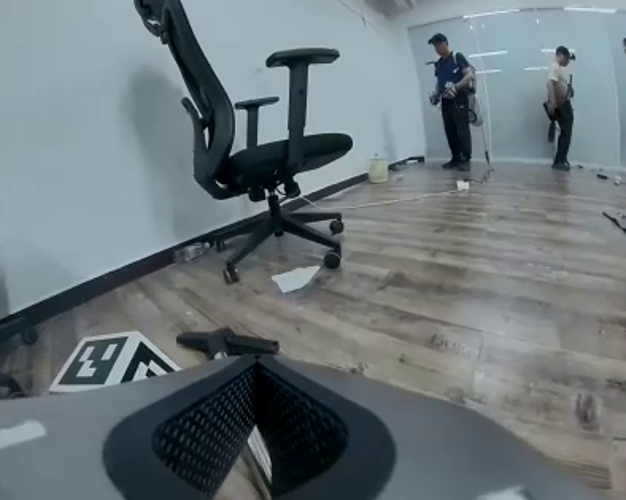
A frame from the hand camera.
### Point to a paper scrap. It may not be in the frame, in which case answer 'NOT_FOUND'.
(297, 280)

